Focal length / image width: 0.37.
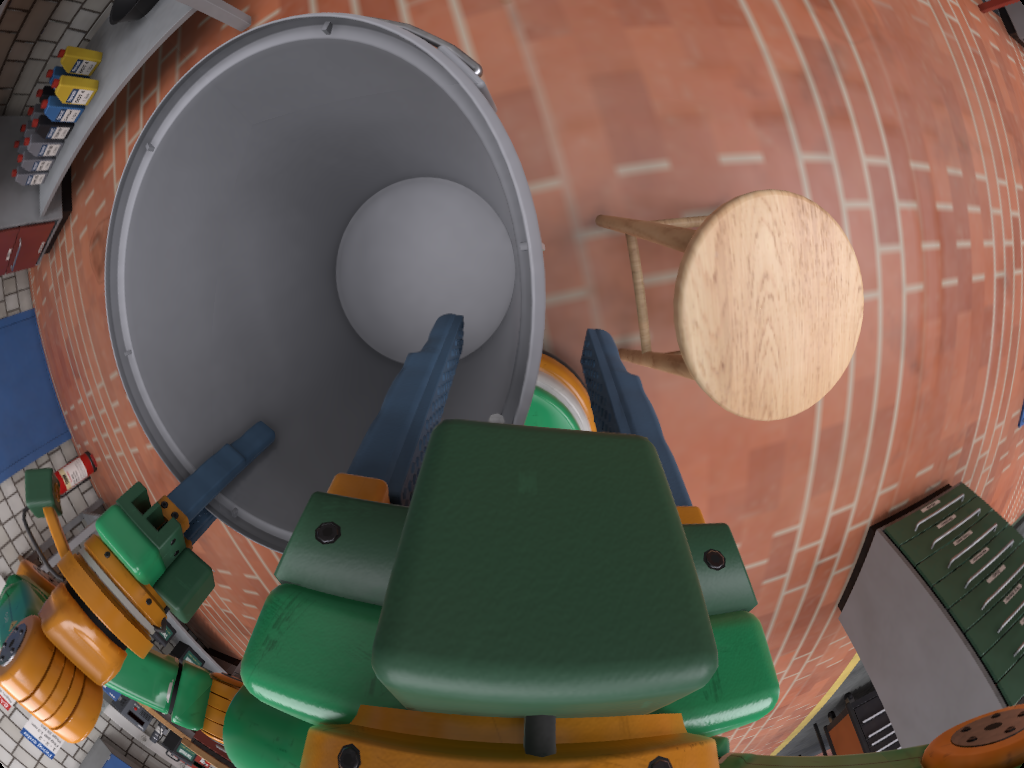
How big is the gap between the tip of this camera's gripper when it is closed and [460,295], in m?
0.233

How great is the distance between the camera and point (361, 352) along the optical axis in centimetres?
39.5

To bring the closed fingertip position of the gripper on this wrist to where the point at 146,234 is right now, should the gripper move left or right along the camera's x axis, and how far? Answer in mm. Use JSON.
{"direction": "left", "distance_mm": 245}

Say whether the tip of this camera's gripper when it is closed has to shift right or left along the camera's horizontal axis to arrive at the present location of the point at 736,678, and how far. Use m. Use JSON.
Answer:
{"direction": "right", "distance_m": 0.027}

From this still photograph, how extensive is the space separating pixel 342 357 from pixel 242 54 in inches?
11.80

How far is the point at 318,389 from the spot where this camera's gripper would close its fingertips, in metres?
0.236

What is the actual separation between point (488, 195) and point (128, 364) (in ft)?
0.999

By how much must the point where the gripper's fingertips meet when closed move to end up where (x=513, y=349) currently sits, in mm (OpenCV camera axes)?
(-5, 5, 1)

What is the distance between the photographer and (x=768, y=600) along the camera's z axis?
43.60 inches

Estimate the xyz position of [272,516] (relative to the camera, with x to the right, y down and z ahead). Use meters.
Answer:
(-0.150, 0.083, 0.198)

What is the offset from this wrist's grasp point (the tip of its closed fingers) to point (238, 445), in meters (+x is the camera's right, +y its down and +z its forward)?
(-0.191, 0.062, 0.046)

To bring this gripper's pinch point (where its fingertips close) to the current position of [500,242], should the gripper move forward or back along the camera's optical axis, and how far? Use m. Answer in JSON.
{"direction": "forward", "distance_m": 0.192}

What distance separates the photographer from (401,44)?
10.2 centimetres

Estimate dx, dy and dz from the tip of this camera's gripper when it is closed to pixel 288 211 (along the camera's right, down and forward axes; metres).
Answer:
(-0.203, -0.132, 0.109)

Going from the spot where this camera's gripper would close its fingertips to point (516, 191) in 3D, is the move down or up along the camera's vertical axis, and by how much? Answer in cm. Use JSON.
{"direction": "up", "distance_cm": 3.9}

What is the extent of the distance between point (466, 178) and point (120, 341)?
0.995ft

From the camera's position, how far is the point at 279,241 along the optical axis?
0.289m

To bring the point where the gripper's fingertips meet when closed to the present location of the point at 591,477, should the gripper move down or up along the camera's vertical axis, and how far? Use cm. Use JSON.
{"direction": "down", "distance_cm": 3.1}

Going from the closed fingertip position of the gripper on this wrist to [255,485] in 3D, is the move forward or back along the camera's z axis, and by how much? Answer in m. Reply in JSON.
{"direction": "forward", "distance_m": 0.045}

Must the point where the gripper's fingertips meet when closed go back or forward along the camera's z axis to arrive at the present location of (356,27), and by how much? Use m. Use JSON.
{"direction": "back", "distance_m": 0.069}
